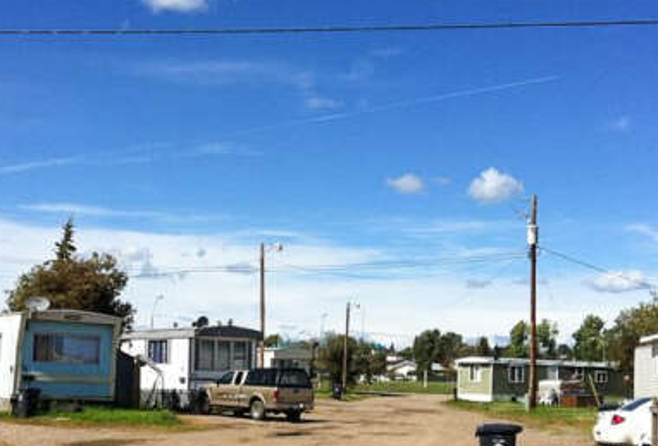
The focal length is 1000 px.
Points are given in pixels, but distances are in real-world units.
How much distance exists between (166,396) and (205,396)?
1.99 m

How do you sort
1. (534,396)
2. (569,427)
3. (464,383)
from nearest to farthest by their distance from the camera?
(569,427) < (534,396) < (464,383)

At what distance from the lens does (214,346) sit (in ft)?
118

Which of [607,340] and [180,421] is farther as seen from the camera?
[607,340]

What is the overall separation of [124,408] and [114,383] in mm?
1894

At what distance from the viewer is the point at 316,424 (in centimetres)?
3248

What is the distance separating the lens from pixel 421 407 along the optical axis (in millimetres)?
51703

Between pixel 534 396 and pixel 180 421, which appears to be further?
pixel 534 396

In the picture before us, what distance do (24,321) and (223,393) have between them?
778 centimetres

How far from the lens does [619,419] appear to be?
22026 millimetres

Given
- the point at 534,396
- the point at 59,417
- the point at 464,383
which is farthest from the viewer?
the point at 464,383

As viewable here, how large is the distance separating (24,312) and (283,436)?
887 centimetres

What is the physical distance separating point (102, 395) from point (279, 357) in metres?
24.3

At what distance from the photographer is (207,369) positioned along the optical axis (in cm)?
3553

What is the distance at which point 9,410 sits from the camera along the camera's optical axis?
96.1ft

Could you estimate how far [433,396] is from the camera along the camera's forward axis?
238 ft

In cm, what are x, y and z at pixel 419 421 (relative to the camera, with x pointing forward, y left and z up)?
(3746, -339, -747)

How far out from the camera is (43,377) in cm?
2962

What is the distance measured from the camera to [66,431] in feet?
83.6

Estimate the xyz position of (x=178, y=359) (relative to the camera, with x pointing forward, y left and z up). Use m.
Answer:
(35.89, 5.50, -4.97)

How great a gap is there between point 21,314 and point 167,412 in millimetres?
5470

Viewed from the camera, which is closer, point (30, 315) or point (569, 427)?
point (30, 315)

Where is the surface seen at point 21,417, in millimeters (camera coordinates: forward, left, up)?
(28466, 8990, -5695)
